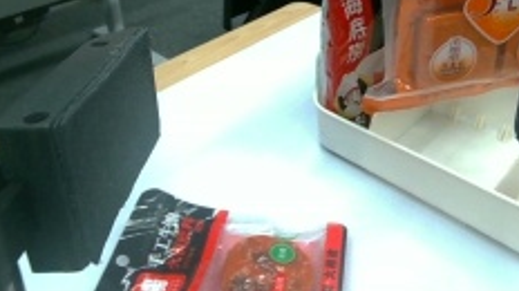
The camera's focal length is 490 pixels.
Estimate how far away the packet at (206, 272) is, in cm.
31.5
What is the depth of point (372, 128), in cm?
40.6
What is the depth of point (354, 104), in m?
0.415
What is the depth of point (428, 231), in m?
0.367
